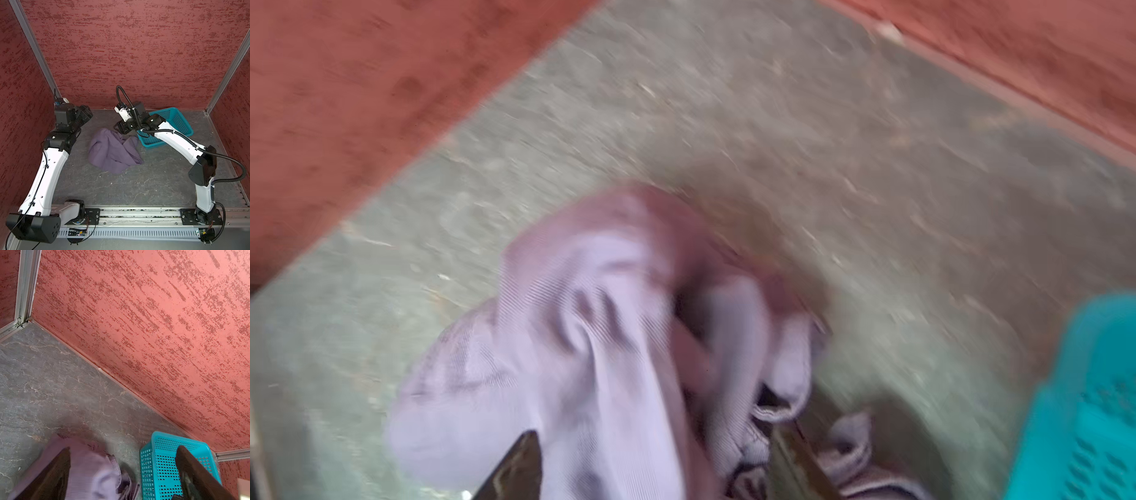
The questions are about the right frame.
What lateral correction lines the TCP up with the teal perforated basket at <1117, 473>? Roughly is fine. right by 11 inches
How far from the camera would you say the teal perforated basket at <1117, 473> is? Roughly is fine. 10 inches
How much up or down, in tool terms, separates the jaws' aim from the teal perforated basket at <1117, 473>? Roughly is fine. down by 6 inches
